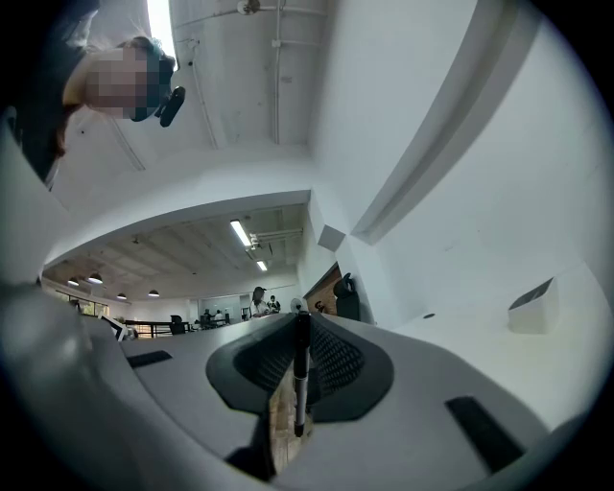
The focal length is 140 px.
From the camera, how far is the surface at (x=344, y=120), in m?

0.912m.

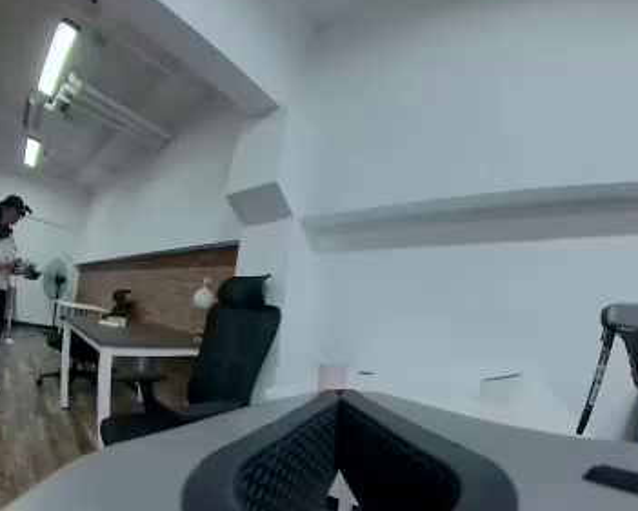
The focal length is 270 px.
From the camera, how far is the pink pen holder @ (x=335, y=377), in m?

0.727m.

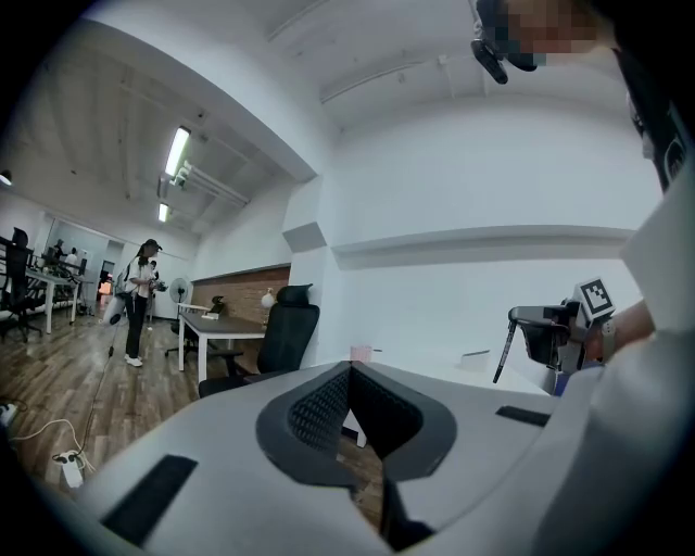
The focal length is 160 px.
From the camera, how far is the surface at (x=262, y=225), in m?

2.121m.

